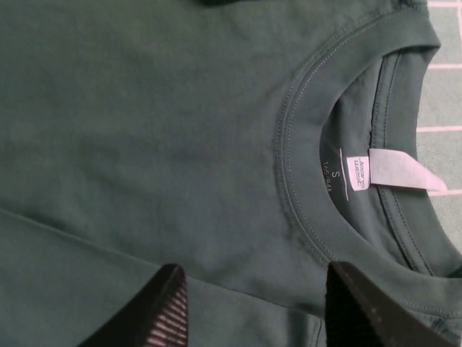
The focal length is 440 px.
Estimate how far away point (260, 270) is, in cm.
24.7
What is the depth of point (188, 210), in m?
0.25
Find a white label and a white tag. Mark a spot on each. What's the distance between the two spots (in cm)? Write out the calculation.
White label: pixel (357, 162), depth ~ 25.7 cm
White tag: pixel (398, 171), depth ~ 26.0 cm
Difference across the image ~ 2.5 cm
Depth difference = 26.0 - 25.7 = 0.3 cm
Straight-line distance = sqrt(difference across the image**2 + depth difference**2) = sqrt(2.5**2 + 0.3**2) = 2.5 cm
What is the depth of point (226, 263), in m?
0.25
